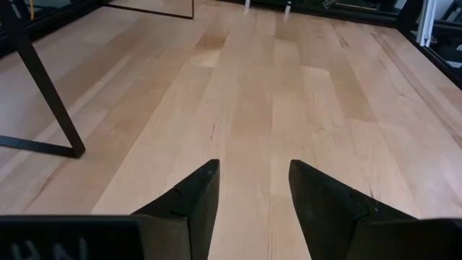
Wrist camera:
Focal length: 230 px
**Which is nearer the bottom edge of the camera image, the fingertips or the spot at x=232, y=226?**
the spot at x=232, y=226

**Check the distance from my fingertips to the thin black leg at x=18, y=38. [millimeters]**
163 mm

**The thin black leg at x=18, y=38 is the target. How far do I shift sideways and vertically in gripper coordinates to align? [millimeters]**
left 141 mm, then up 61 mm

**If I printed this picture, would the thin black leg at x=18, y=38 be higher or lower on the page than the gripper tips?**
higher

